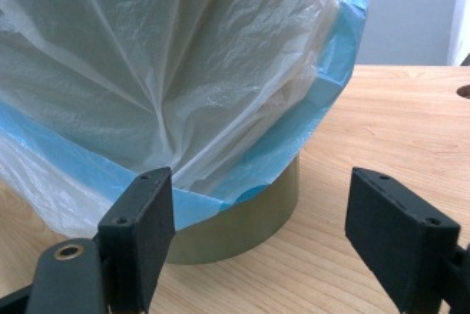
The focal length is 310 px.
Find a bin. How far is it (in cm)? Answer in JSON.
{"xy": [245, 231], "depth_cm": 22.3}
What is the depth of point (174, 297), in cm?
21.4
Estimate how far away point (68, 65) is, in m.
0.135
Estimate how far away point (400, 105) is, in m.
0.372
